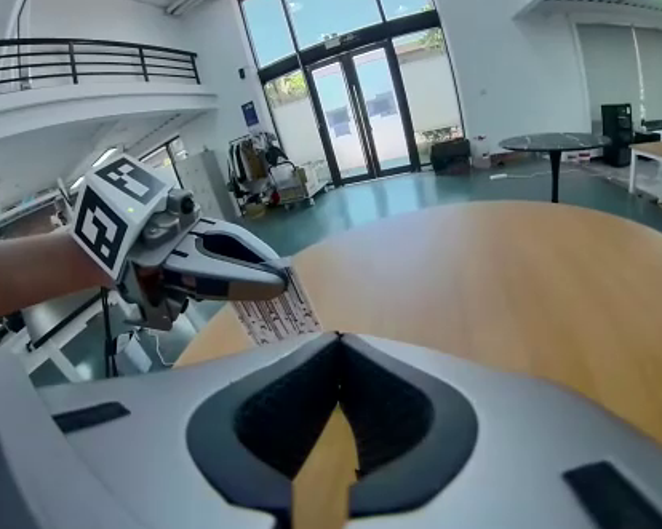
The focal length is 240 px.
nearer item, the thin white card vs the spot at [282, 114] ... thin white card
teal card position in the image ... No teal card visible.
